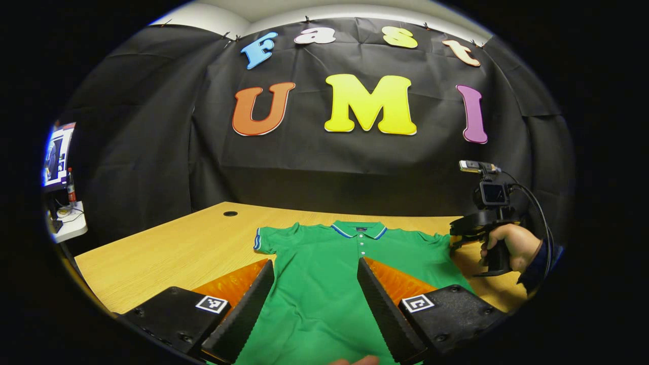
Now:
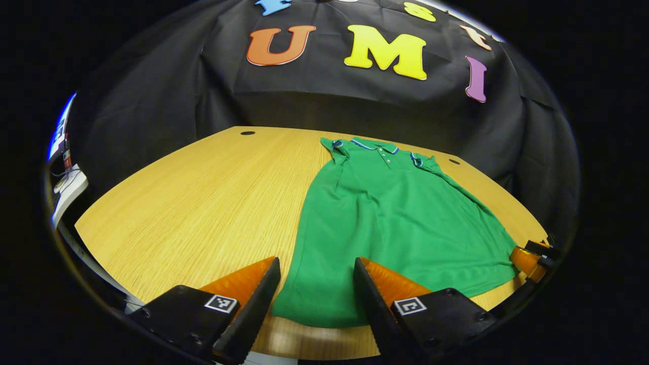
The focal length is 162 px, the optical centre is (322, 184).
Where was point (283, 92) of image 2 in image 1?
[265, 169]
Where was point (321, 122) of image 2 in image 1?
[305, 201]
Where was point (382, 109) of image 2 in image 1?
[370, 181]
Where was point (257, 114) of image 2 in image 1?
[244, 191]
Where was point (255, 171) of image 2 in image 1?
[213, 266]
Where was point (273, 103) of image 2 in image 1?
[257, 180]
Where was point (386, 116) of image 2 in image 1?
[376, 189]
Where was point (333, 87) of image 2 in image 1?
[314, 162]
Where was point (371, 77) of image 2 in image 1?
[355, 143]
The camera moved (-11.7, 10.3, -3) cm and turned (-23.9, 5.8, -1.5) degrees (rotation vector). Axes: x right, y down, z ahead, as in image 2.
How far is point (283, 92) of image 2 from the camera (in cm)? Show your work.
Match in image 1: (265, 169)
Lens distortion: too large to triangulate
Depth by eye ≈ 52.8 cm
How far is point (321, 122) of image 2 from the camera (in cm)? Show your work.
Match in image 1: (305, 201)
Lens distortion: too large to triangulate
Depth by eye ≈ 60.2 cm
